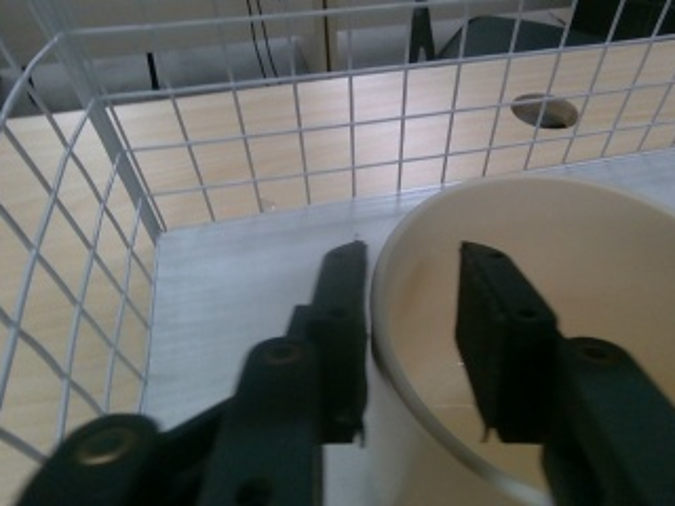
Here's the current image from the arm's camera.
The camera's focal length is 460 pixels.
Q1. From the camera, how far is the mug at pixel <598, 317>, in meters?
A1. 0.154 meters

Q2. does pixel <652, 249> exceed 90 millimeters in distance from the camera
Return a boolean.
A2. true

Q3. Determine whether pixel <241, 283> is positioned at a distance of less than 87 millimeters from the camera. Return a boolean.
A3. false

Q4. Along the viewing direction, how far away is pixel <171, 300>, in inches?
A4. 8.3 inches

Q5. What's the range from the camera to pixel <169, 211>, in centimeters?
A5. 27.0 centimeters

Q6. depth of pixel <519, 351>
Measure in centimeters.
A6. 7.2 centimeters

